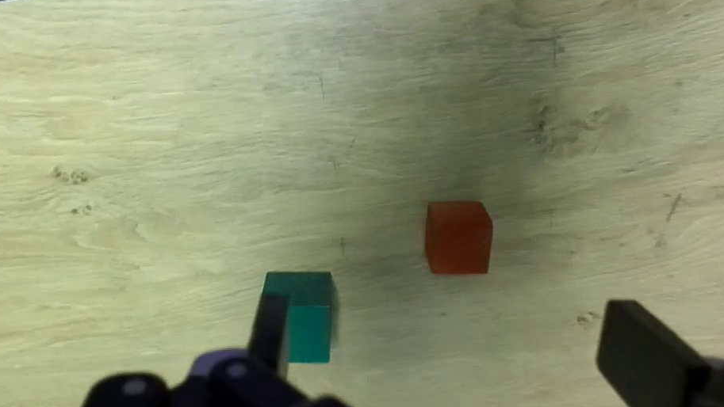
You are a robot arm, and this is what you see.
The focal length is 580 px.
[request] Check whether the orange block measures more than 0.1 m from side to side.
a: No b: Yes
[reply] a
